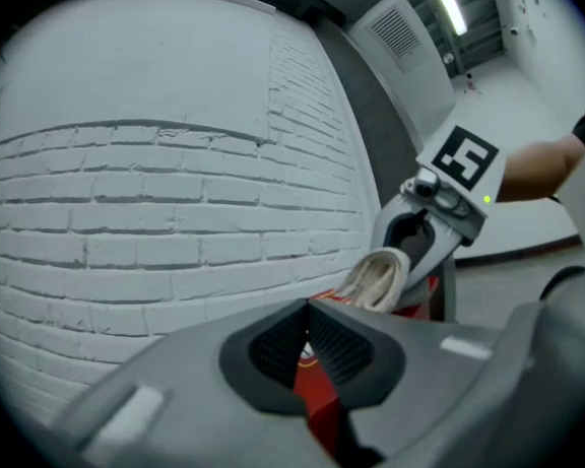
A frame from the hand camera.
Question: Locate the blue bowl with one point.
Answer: There isn't a blue bowl in this view.

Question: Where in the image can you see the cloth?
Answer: x=380, y=280

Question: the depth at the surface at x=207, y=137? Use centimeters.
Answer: 29.5 cm

